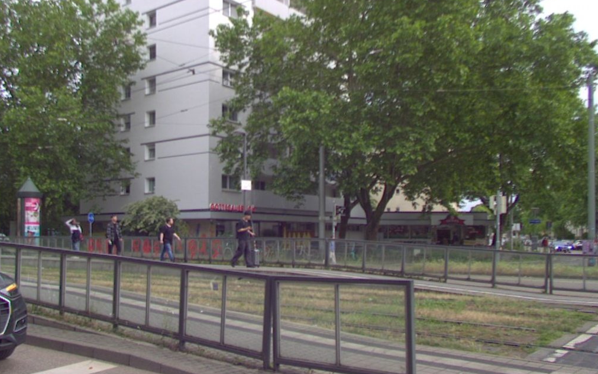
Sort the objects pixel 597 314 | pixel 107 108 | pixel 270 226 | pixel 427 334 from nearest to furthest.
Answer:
pixel 427 334
pixel 597 314
pixel 107 108
pixel 270 226

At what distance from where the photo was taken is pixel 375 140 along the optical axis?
3368 cm

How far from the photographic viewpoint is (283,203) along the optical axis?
43.9 metres

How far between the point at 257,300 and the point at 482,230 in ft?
180

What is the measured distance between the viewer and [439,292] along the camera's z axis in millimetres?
15192

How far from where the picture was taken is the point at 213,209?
149ft

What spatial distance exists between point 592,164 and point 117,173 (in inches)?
1425

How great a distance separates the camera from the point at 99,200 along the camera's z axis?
171ft

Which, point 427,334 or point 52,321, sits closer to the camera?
point 52,321

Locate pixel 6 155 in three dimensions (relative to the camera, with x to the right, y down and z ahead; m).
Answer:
(-22.69, -2.42, 43.28)

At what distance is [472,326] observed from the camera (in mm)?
9876

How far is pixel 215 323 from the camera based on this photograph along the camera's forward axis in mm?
8680

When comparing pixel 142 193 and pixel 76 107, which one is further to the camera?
pixel 142 193

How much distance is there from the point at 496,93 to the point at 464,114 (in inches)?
153

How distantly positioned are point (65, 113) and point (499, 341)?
36595 millimetres

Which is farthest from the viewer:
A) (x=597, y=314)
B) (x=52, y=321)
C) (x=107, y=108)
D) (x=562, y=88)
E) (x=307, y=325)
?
(x=107, y=108)

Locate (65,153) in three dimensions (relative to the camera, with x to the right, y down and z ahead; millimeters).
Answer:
(-16484, -2353, 40095)

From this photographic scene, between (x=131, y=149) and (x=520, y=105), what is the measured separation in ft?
101

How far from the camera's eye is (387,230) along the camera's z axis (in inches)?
2559

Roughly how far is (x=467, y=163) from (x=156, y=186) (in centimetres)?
2403

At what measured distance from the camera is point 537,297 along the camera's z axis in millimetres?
16192

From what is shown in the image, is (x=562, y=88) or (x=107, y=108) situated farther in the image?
(x=107, y=108)

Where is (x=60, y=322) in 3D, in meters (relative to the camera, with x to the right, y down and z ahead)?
(-3.29, 1.81, 7.69)
